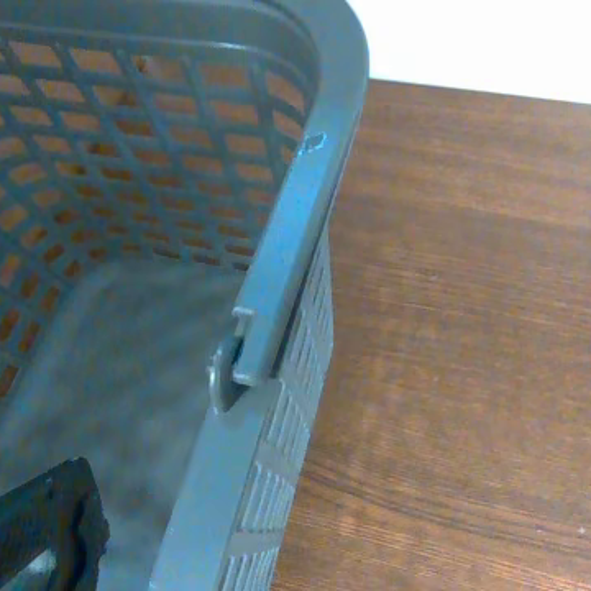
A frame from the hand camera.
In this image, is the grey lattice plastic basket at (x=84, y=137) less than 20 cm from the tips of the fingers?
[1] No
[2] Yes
[1]
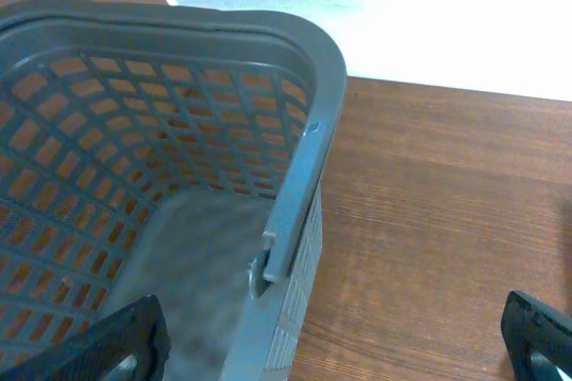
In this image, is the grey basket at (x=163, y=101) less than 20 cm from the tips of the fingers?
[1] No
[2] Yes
[1]
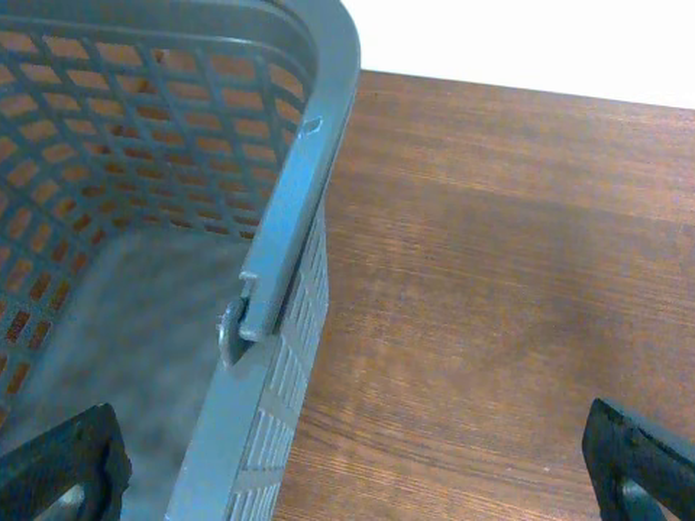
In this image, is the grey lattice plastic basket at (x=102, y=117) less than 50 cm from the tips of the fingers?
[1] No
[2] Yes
[2]
